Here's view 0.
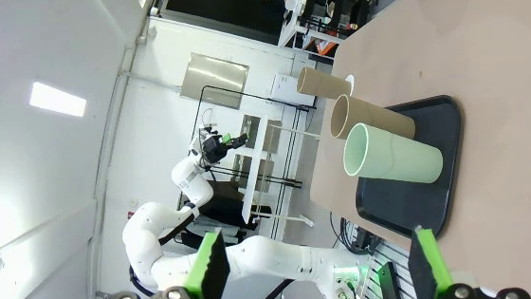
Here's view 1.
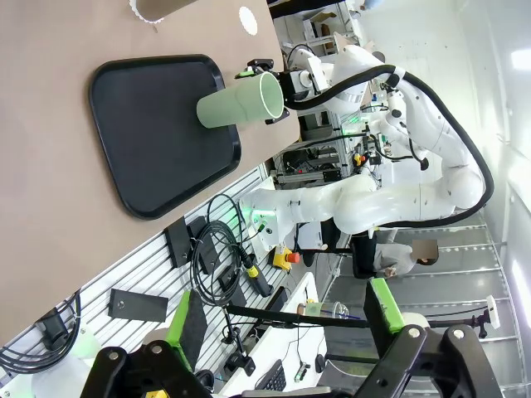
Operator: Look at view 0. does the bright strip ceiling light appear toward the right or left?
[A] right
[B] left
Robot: B
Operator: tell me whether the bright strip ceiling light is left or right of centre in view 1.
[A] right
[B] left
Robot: A
